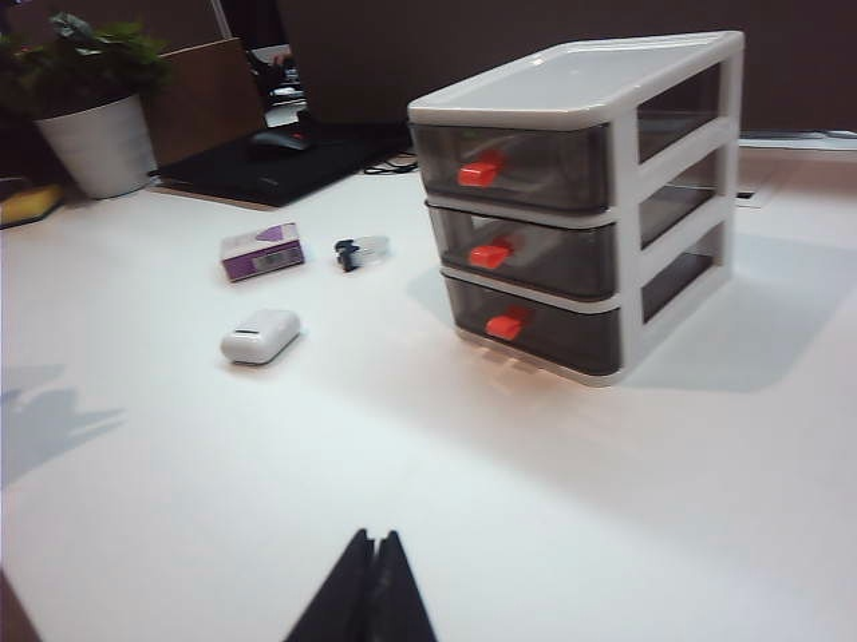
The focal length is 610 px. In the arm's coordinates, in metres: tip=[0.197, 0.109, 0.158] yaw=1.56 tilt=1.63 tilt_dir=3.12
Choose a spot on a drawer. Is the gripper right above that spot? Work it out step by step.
Drawer: at (552, 260)
Where the gripper would land: below the picture
Gap right in the picture ≈ 0.057 m
Gap up in the picture ≈ 0.240 m
Picture right, in the arm's axes = (cos(yaw), sin(yaw)) = (cos(1.56), sin(1.56)) = (0.011, 1.000)
Picture up, in the arm's axes = (-sin(yaw), cos(yaw)) = (-1.000, 0.011)
Move = gap right × picture right + gap up × picture up = 0.057 × (0.011, 1.000) + 0.240 × (-1.000, 0.011) = (-0.239, 0.060) m
New position = tip + move = (0.197, 0.109) + (-0.239, 0.060) = (-0.042, 0.169) m
Length of the move = √((-0.239)² + 0.060²) = 0.246 m
Lined up (within 0.02 m)? 0.246 ≥ 0.02, so no
